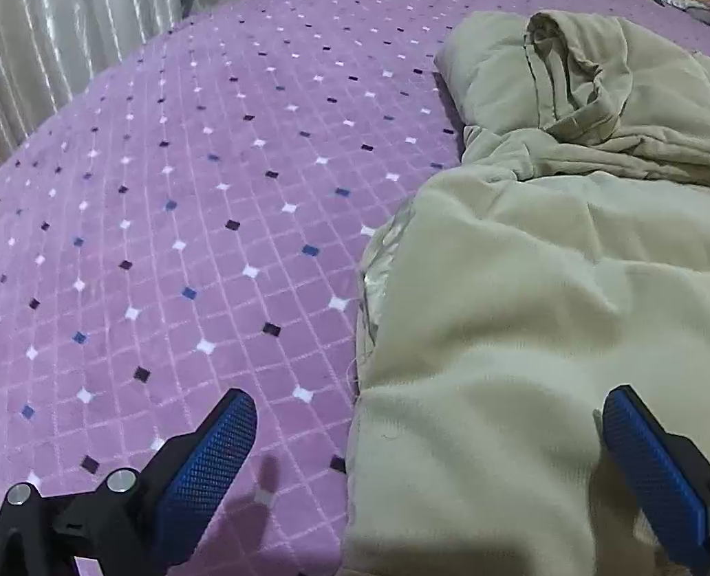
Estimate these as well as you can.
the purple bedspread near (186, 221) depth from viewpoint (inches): 9.0
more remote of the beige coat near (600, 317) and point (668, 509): beige coat near (600, 317)
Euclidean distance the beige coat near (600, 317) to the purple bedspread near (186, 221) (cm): 21.2
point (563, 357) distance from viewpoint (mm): 124
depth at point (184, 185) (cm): 24.6
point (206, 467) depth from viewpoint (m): 0.088
